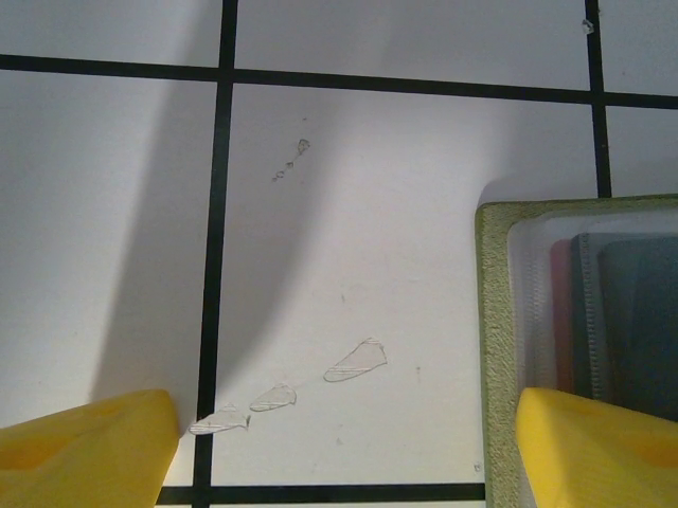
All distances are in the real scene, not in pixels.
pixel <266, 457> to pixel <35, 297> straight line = 6.4 centimetres.
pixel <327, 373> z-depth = 9.8 centimetres.
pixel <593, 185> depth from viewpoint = 10.9 centimetres.
